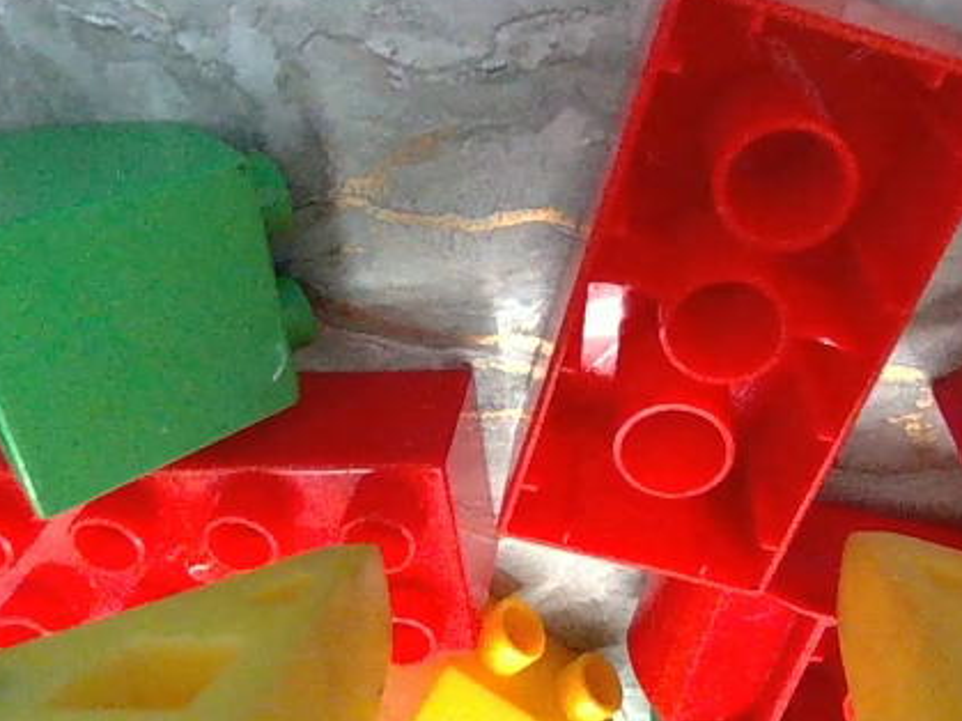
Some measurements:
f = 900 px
Prompt: For the fingertips to meet the upturned red brick at column 754, row 278, what sideways, vertical and forward/back shift is required, in centimetres?
Response: Right: 1.3 centimeters, up: 3.2 centimeters and forward: 0.7 centimeters.

Prompt: How far must you still advance to be level with the green wedge-shaped brick at column 99, row 290, in centimetres?
Response: 0.8 centimeters.

Prompt: If I want the fingers aimed exactly at the green wedge-shaped brick at column 99, row 290, how do I shift them without going forward, in centimetres?
Response: Left: 5.0 centimeters and up: 3.1 centimeters.

